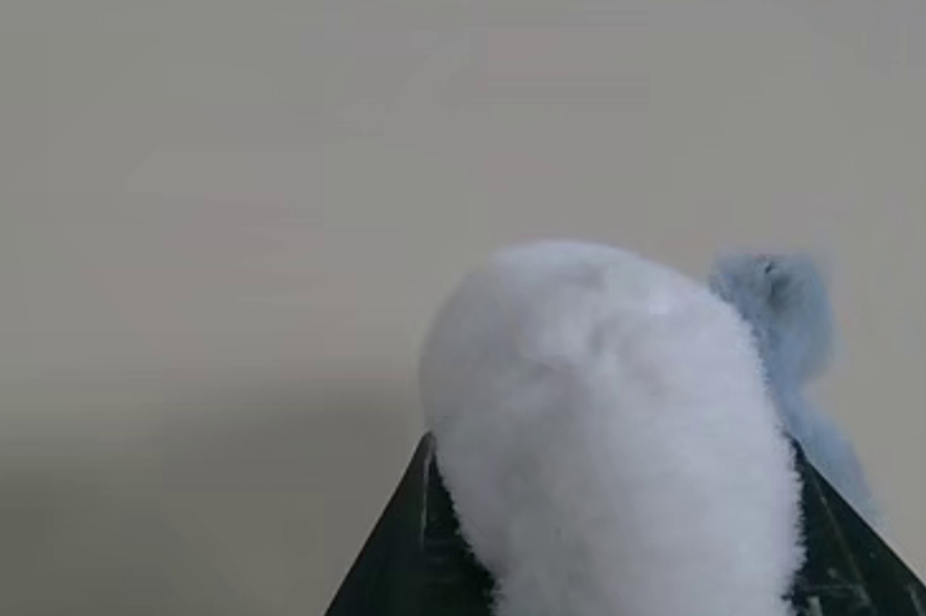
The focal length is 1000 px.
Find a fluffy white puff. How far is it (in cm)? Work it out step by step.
Position in the image: (615, 455)
Edge pixels: (496, 601), (799, 556)
Size in the image = sqrt((799 - 496)^2 + (601 - 556)^2) = 306 px
Physical size: about 2.0 cm
Depth = focal length * physical size / size in the image = 1000 * 2.0 / 306 = 6.5 cm
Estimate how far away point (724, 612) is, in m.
0.061
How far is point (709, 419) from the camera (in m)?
0.067
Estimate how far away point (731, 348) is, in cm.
7.2
